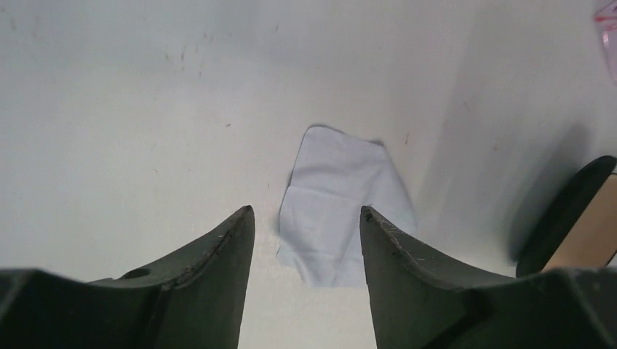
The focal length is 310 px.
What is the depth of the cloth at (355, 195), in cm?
28.9
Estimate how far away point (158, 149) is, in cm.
21.8
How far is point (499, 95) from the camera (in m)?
0.292
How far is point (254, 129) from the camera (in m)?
0.234
